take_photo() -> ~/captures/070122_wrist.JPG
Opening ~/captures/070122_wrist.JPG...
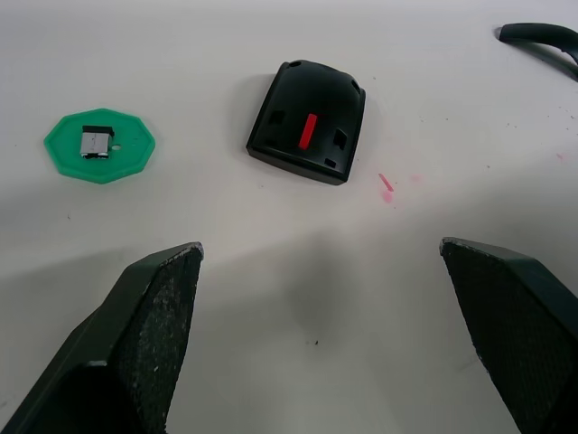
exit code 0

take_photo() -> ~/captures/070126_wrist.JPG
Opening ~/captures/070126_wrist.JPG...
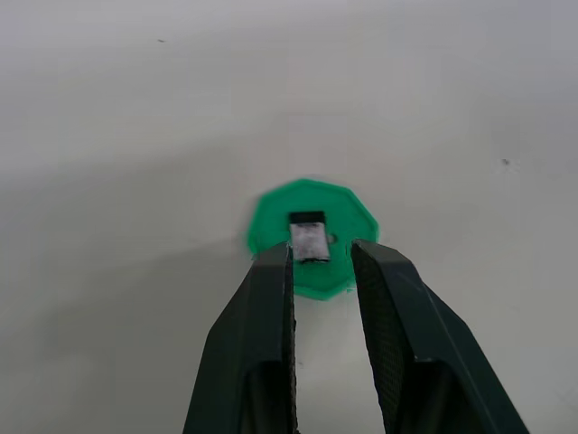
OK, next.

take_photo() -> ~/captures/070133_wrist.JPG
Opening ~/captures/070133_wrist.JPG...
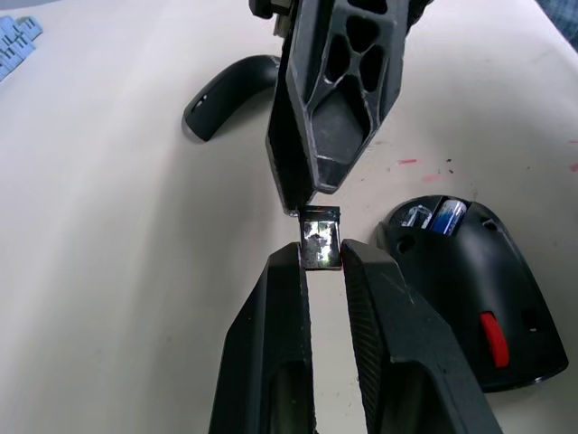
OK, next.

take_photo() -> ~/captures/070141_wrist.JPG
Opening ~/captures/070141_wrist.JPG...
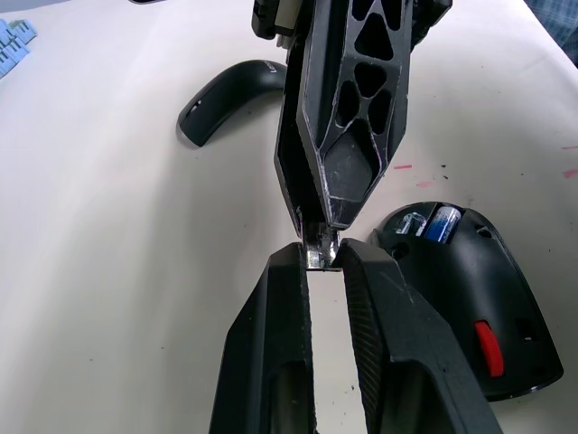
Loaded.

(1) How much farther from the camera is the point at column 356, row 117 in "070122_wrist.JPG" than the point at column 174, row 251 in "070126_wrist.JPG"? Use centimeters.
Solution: 7.4cm.
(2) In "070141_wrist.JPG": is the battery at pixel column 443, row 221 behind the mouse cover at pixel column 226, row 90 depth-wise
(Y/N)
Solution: N.
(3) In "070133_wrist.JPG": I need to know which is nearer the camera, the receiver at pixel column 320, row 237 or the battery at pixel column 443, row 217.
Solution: The receiver.
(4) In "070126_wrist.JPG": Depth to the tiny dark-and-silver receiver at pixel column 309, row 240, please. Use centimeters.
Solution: 12.7cm.
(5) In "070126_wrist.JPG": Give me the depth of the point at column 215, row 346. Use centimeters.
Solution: 6.4cm.
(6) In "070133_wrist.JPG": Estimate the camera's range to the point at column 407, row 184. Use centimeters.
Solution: 22.4cm.
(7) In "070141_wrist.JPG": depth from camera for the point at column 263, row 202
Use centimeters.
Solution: 24.4cm.
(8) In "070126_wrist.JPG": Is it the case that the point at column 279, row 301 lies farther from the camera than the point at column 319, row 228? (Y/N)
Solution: N.
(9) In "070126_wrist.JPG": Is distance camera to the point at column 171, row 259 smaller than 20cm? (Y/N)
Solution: Y.
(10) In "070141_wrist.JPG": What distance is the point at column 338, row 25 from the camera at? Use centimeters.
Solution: 9.3cm.
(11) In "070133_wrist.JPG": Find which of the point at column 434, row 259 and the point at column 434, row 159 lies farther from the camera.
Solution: The point at column 434, row 159.
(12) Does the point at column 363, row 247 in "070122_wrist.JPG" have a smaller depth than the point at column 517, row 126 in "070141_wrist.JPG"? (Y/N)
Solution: Y.
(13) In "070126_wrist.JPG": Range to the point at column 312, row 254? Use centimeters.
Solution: 12.3cm.
